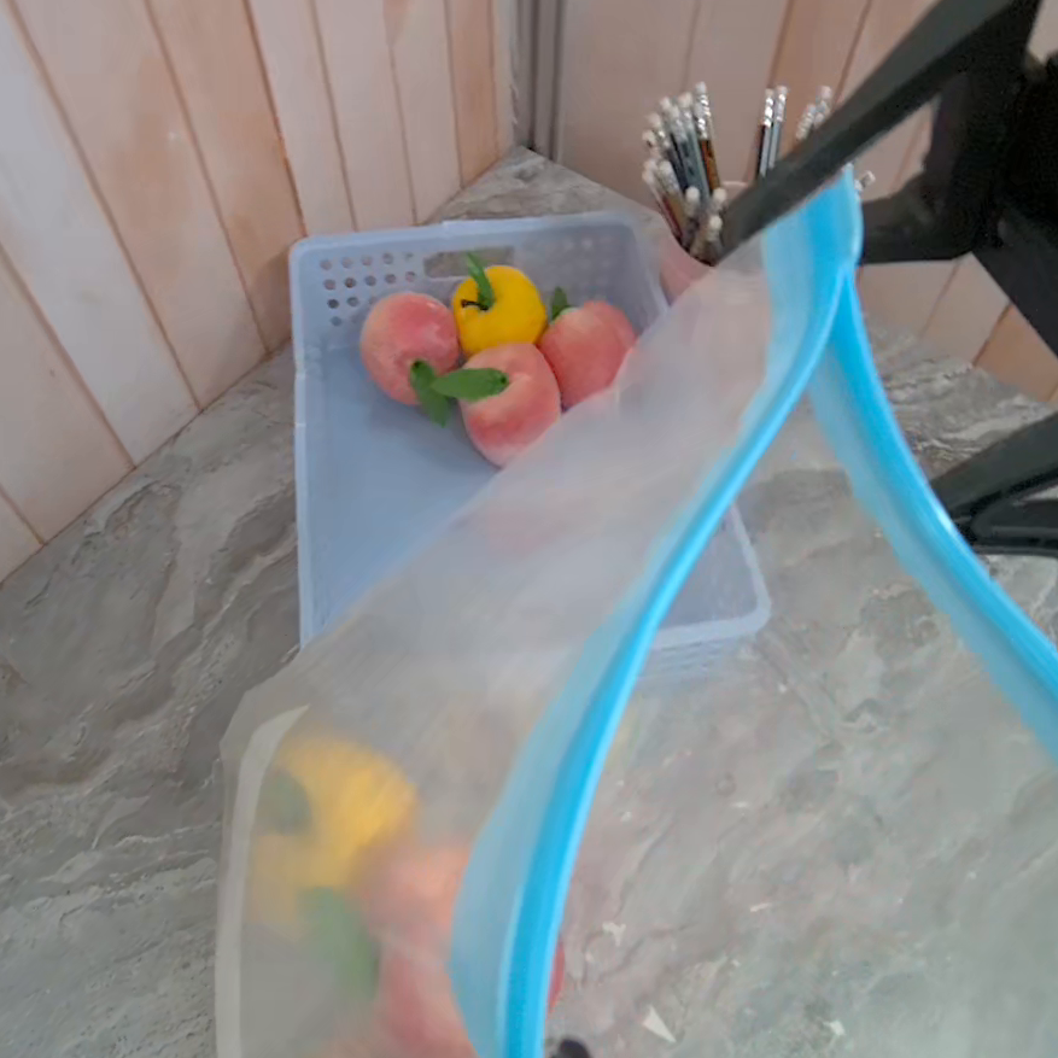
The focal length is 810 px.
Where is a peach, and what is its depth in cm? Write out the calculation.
Position in the image: (408, 325)
Edges: (371, 377), (446, 306)
Span in the image = √((446 − 371)² + (377 − 306)²) = 103 px
Actual span ≈ 6.9 cm
Distance = focal length × actual span / span in the image = 810 × 6.9 / 103 = 54.3 cm
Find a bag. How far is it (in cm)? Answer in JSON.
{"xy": [777, 863], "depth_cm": 45.7}
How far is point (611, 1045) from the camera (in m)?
0.411
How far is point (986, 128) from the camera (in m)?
0.192
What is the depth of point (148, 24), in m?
0.436
